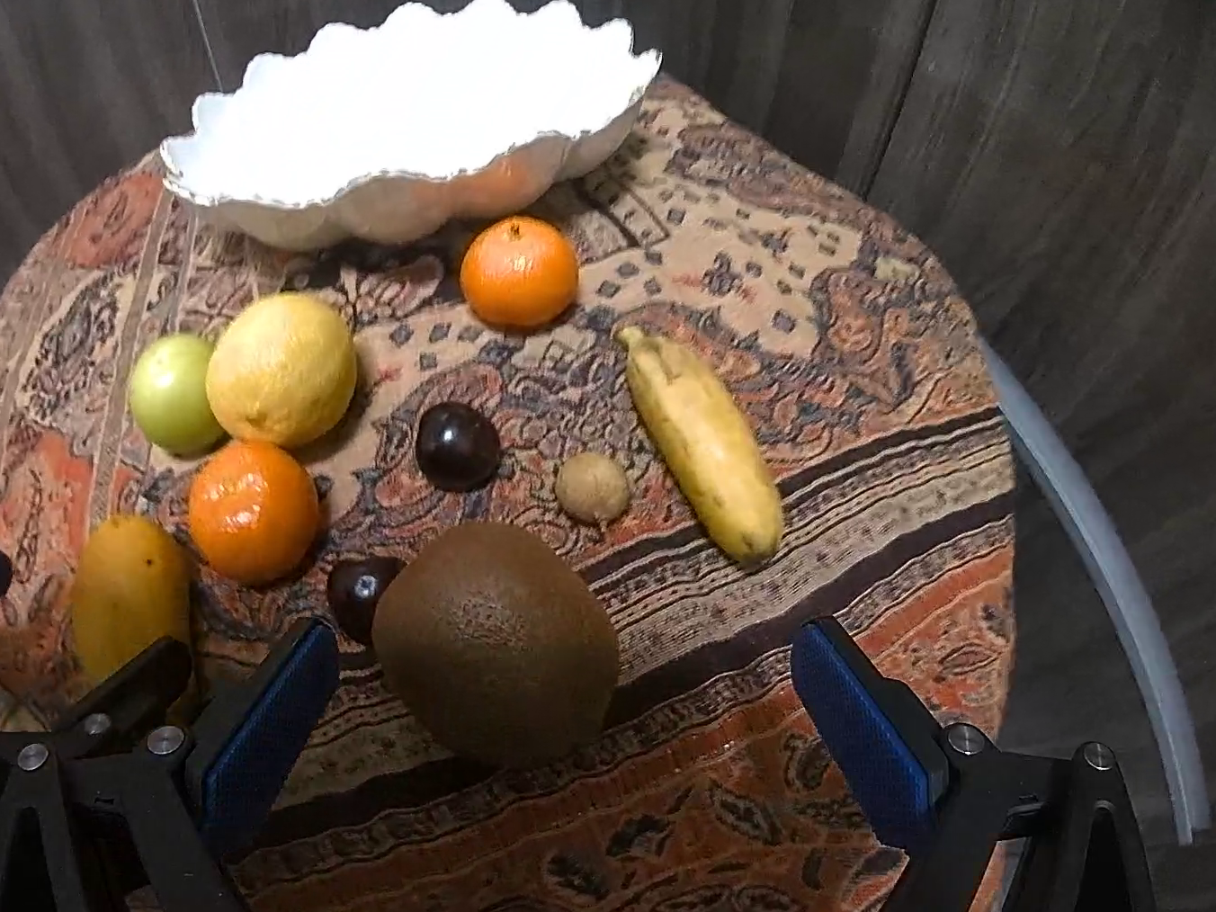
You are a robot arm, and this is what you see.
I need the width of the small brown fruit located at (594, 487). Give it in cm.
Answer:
around 2.3cm
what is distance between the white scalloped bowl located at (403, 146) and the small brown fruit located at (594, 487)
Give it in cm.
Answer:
around 26.8cm
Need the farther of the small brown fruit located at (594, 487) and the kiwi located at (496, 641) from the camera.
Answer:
the small brown fruit
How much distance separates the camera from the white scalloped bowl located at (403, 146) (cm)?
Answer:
around 29.9cm
